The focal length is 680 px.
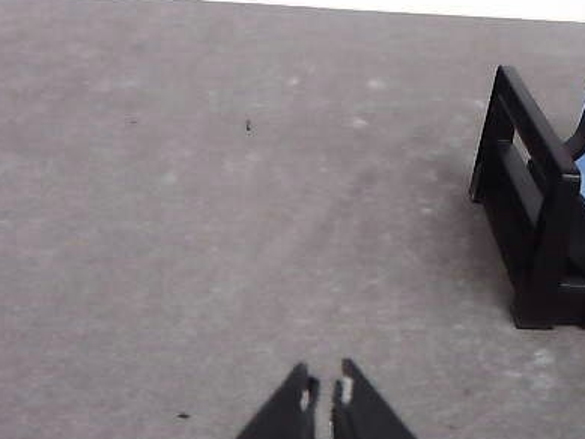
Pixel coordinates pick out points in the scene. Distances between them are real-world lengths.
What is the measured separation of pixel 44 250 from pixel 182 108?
0.591 feet

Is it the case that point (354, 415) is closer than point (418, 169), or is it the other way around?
point (354, 415)

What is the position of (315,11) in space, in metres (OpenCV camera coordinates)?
(0.024, -0.216, 0.709)

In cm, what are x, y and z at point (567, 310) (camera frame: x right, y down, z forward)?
(12.5, 4.2, 30.7)

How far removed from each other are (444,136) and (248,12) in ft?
1.003

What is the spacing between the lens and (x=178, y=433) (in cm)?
25.3

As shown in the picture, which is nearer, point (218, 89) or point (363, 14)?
point (218, 89)

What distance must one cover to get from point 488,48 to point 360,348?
16.96 inches

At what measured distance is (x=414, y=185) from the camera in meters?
0.413

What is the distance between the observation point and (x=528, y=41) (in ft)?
2.150

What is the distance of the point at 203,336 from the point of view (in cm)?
29.6

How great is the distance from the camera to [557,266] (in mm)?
294

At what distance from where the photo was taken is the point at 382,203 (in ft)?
1.294

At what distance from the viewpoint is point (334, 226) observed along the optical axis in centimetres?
37.2

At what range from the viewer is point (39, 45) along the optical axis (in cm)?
58.6

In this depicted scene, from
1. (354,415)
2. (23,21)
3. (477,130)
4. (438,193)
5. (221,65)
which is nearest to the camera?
(354,415)

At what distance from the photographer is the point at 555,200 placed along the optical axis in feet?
0.901

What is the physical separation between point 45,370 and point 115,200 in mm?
129

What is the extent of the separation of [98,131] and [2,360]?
0.209 metres

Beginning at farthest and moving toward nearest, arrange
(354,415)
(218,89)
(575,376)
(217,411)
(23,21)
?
1. (23,21)
2. (218,89)
3. (575,376)
4. (217,411)
5. (354,415)

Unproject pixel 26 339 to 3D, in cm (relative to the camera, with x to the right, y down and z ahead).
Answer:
(-11.1, 5.0, 29.2)

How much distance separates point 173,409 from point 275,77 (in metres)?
0.346

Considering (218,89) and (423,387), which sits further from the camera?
(218,89)
